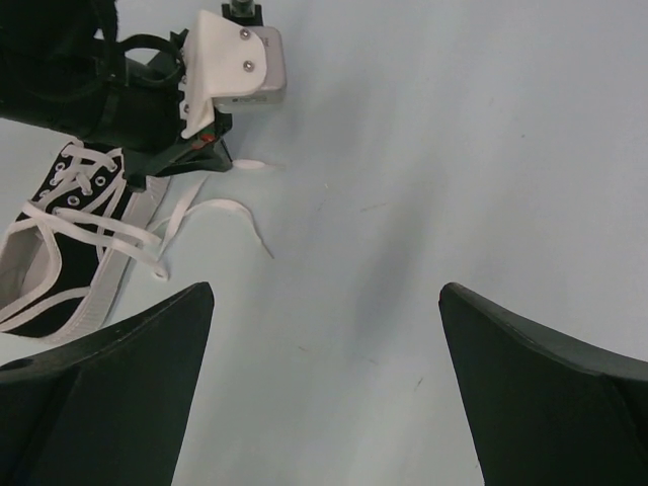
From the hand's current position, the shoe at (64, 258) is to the left.
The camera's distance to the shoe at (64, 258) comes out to 315 millimetres.
